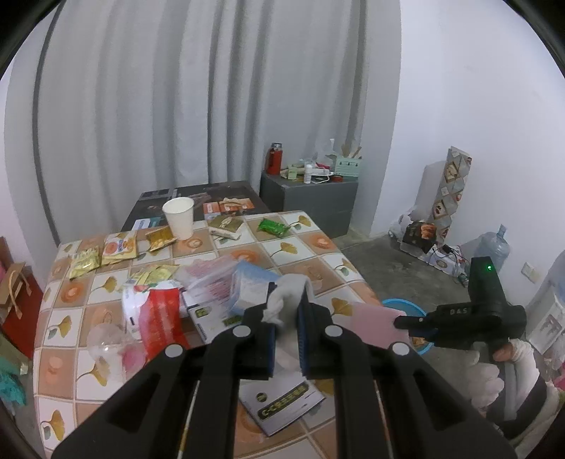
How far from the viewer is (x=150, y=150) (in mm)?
849

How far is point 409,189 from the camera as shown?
1.464 metres

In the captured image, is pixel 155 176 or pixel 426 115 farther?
pixel 426 115

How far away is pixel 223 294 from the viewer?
0.918 feet

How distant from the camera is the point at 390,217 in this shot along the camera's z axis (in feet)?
4.932

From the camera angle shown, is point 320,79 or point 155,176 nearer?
point 155,176

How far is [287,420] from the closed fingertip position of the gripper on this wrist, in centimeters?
15.6

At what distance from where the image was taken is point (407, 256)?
4.355 ft

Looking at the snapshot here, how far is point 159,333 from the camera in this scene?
212mm

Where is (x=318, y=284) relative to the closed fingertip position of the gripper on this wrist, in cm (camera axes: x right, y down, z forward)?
(6.5, 5.2, 26.1)

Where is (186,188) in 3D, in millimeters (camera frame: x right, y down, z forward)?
(-439, -223, 911)

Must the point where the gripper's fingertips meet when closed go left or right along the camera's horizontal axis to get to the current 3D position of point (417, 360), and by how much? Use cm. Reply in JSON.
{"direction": "right", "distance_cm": 4.5}

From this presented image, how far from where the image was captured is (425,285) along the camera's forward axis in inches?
42.53

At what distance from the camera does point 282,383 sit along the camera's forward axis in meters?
0.198

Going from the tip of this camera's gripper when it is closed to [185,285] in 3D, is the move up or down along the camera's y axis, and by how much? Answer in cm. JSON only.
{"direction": "down", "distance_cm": 3.1}

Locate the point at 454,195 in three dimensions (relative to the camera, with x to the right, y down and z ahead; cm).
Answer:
(117.4, -28.6, 113.0)

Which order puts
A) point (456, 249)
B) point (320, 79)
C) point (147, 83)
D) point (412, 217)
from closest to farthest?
point (147, 83), point (320, 79), point (456, 249), point (412, 217)

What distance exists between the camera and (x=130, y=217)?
2.149ft

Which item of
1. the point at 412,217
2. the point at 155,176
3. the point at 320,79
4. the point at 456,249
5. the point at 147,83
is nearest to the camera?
the point at 147,83

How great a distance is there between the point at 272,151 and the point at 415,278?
1.147m

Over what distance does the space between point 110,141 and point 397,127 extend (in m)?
1.603

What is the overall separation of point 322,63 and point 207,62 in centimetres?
74.0

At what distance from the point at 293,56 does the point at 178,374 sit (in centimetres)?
140.7

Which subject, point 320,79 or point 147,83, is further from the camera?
point 320,79

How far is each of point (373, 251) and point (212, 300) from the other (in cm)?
128.8

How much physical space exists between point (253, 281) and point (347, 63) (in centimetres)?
159.4

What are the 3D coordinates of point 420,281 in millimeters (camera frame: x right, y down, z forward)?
(831, 268, 1104)
